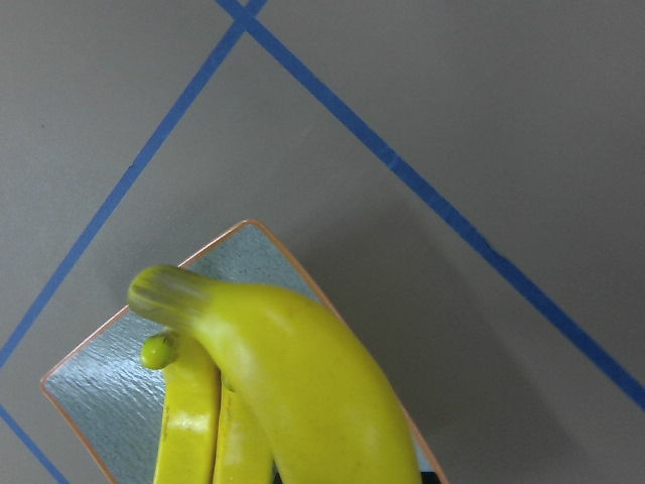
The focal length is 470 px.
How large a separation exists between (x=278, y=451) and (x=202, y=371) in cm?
10.0

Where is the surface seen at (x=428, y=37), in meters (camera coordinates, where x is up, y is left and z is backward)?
(0.124, -0.064, -0.282)

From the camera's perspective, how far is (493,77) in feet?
0.90

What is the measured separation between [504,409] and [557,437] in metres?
0.04

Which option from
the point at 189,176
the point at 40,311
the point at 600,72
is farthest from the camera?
the point at 40,311

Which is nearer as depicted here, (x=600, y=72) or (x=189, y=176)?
(x=600, y=72)

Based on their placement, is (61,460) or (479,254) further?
(61,460)

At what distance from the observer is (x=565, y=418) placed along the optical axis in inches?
11.60

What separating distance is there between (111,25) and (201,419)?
0.28m

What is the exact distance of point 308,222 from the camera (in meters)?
0.32

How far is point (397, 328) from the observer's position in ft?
1.03

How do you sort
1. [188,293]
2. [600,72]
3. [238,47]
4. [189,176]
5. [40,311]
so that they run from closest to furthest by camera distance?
[188,293] < [600,72] < [238,47] < [189,176] < [40,311]

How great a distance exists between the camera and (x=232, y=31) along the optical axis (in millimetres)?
314

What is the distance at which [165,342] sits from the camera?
0.752 feet

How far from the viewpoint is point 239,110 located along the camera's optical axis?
32.2cm

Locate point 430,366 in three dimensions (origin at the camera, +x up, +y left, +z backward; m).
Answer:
(-0.082, -0.072, -0.313)

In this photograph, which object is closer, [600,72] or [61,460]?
[600,72]

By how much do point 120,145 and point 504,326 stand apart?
0.30 metres

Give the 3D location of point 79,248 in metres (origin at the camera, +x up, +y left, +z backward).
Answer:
(-0.004, 0.196, -0.377)

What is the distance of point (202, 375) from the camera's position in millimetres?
226

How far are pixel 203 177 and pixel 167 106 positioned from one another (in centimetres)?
5.7

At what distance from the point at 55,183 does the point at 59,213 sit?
24 mm

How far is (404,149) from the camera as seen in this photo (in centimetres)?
29.6
